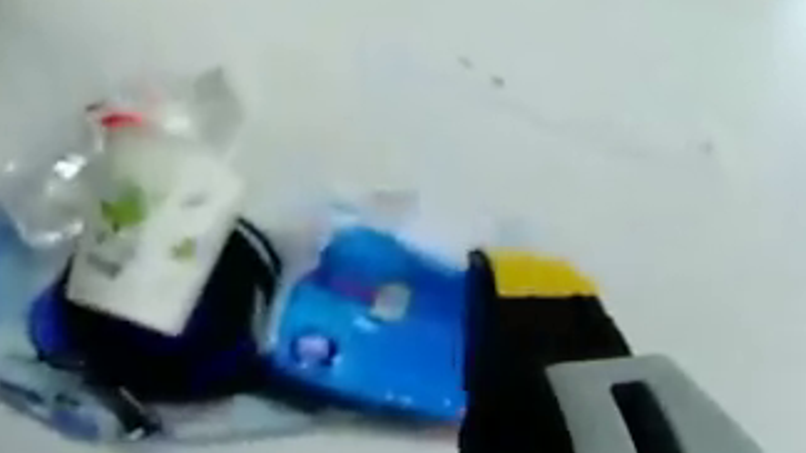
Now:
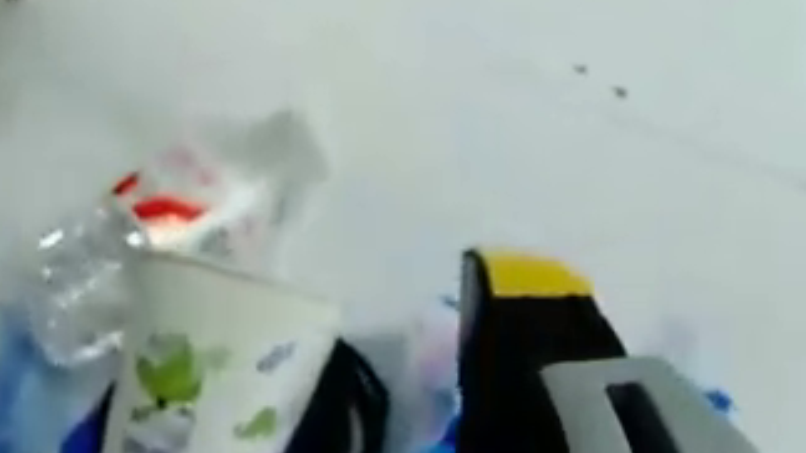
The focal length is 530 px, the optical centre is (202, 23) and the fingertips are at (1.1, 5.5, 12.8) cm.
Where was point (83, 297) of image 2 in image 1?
[50, 196]
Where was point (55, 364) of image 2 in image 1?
[25, 242]
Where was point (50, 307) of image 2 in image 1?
[23, 201]
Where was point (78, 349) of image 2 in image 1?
[43, 233]
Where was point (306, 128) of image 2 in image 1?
[237, 98]
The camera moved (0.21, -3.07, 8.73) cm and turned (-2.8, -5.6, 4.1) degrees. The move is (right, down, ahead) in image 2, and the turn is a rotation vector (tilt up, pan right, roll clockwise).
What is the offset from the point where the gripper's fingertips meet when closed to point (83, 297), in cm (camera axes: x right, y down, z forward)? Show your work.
Same point in image 1: (50, 196)
Lens distortion: too large to triangulate
Estimated depth ≈ 21.6 cm
Right of the camera ≈ -5.5 cm
Down from the camera ≈ 12.6 cm
Offset = (right, down, depth) − fingertips = (-5.5, 12.6, 21.6) − (1.1, 5.5, 12.8) = (-6.6, 7.1, 8.8) cm
Would closing now pinch that exact spot? no
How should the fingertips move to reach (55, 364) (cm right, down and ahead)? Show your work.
Same point in image 1: (25, 242)
Lens distortion: too large to triangulate
Estimated depth ≈ 19.4 cm
Right of the camera ≈ -6.5 cm
Down from the camera ≈ 15.3 cm
Offset = (right, down, depth) − fingertips = (-6.5, 15.3, 19.4) − (1.1, 5.5, 12.8) = (-7.6, 9.8, 6.6) cm
Would closing now pinch that exact spot? no
